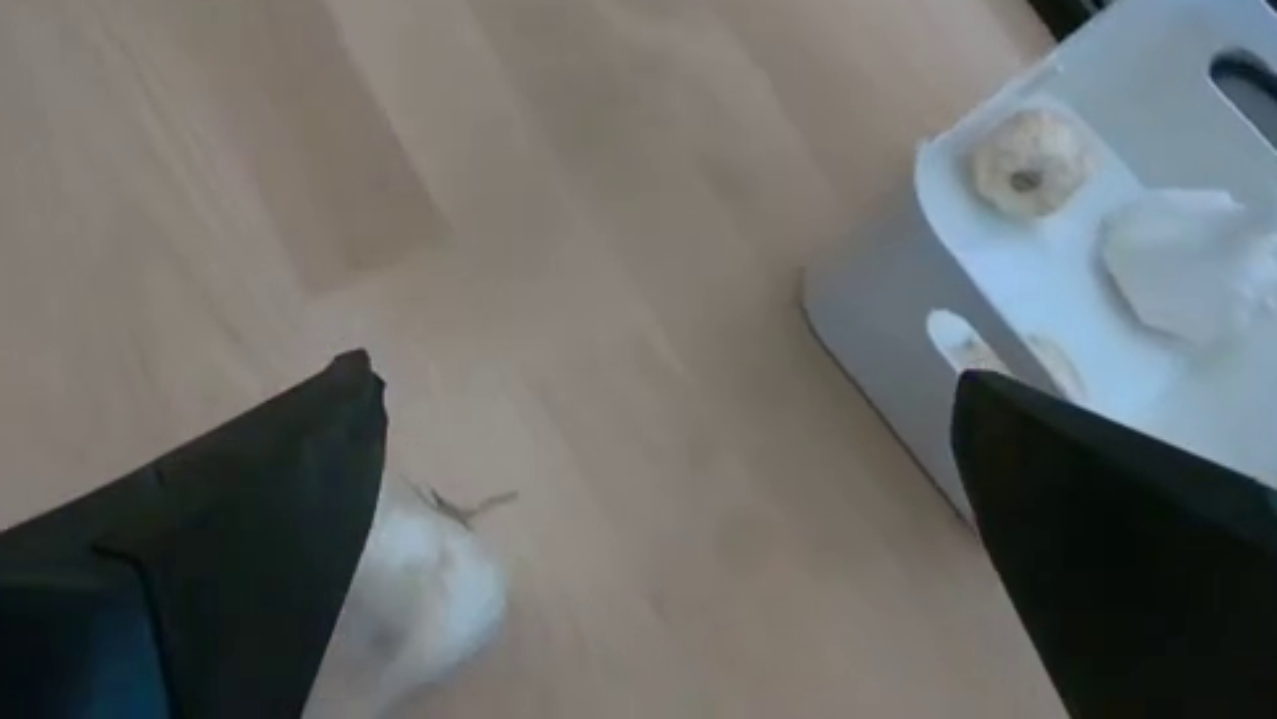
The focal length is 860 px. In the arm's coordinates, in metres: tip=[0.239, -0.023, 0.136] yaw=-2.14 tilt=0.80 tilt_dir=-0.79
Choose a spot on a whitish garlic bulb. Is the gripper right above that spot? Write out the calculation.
Whitish garlic bulb: at (1033, 164)
Where the gripper would land: (522, 524)
Gap right in the picture ≈ 0.173 m
Gap up in the picture ≈ 0.124 m
Picture right, in the arm's axes = (cos(yaw), sin(yaw)) = (cos(-2.14), sin(-2.14)) = (-0.539, -0.842)
Picture up, in the arm's axes = (-sin(yaw), cos(yaw)) = (0.842, -0.539)
Move = gap right * picture right + gap up * picture up = 0.173 * (-0.539, -0.842) + 0.124 * (0.842, -0.539) = (0.011, -0.213) m
Goal = tip + move = (0.239, -0.023) + (0.011, -0.213) = (0.250, -0.236) m
Distance to move = sqrt(0.011^2 + (-0.213)^2) = 0.213 m
Lined up (within 0.02 m)? 0.213 >= 0.02, so no
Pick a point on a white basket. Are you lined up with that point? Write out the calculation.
White basket: at (1267, 404)
Where the gripper would land: (522, 524)
Gap right in the picture ≈ 0.239 m
Gap up in the picture ≈ 0.040 m
Picture right, in the arm's axes = (cos(yaw), sin(yaw)) = (cos(-2.14), sin(-2.14)) = (-0.539, -0.842)
Picture up, in the arm's axes = (-sin(yaw), cos(yaw)) = (0.842, -0.539)
Move = gap right * picture right + gap up * picture up = 0.239 * (-0.539, -0.842) + 0.040 * (0.842, -0.539) = (-0.095, -0.223) m
Goal = tip + move = (0.239, -0.023) + (-0.095, -0.223) = (0.144, -0.246) m
Distance to move = sqrt((-0.095)^2 + (-0.223)^2) = 0.242 m
Lined up (within 0.02 m)? 0.242 >= 0.02, so no
